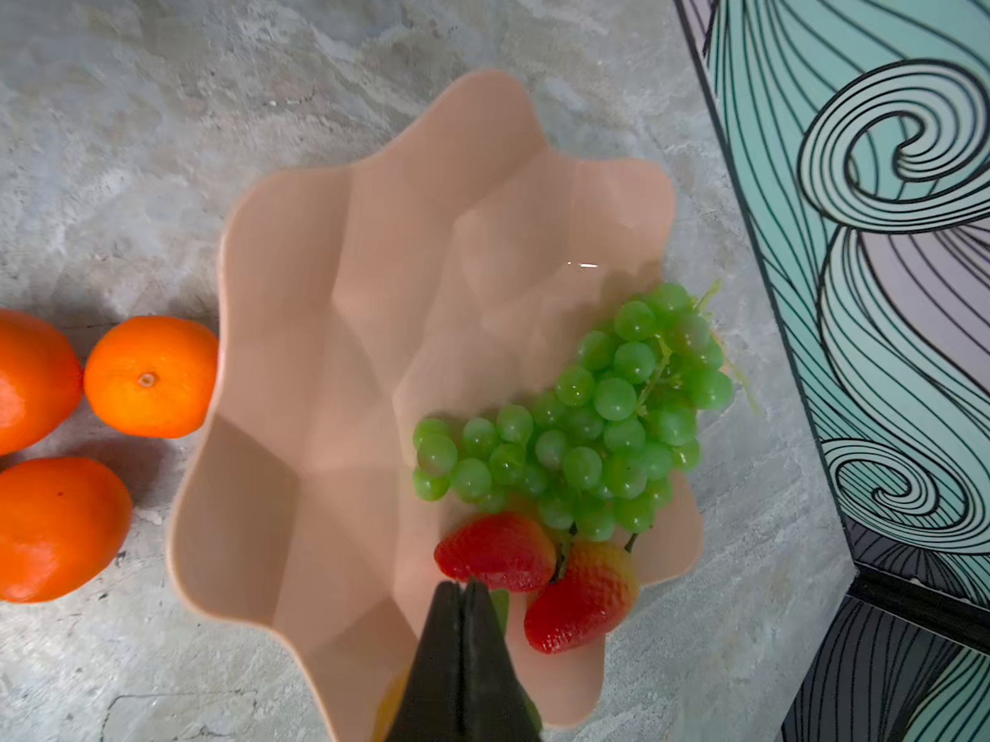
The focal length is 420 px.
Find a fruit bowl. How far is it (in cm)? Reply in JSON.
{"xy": [338, 308], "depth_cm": 17.1}
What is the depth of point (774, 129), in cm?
33.3
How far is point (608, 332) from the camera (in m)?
0.217
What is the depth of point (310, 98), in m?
0.186
